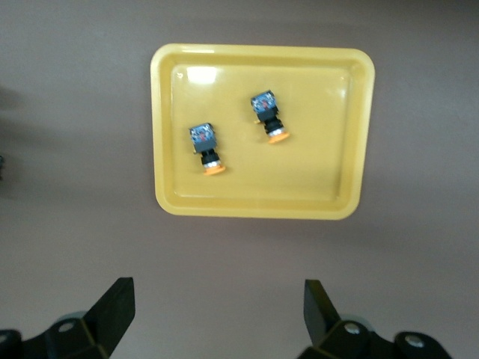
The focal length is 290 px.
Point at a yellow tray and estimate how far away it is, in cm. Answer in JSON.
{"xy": [304, 176], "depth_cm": 49.0}
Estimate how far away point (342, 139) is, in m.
0.47
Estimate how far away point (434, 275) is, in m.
0.53
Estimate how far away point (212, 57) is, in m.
0.43
